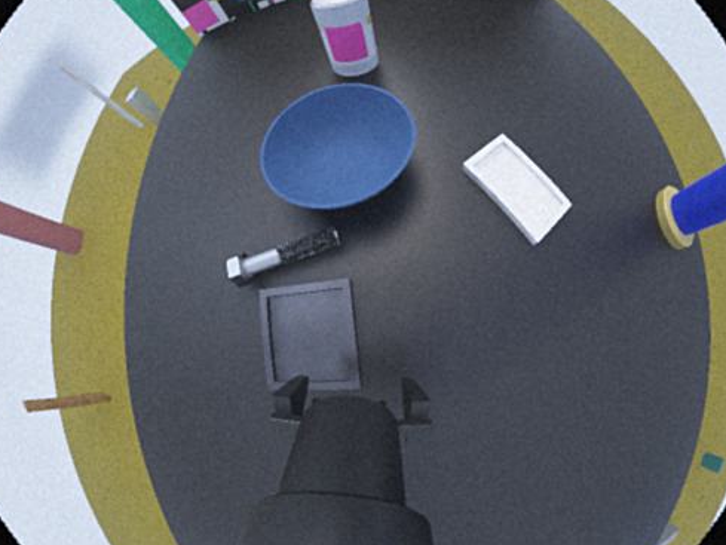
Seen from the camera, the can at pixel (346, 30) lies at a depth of 8.8 in.
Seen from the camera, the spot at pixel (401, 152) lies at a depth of 9.5 in.
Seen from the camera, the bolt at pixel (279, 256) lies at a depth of 9.7 in.
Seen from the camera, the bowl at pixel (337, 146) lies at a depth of 11.1 in.
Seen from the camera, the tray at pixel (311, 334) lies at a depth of 9.9 in.
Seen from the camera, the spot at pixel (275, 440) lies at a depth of 9.5 in.
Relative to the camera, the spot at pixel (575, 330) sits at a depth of 8.3 in.
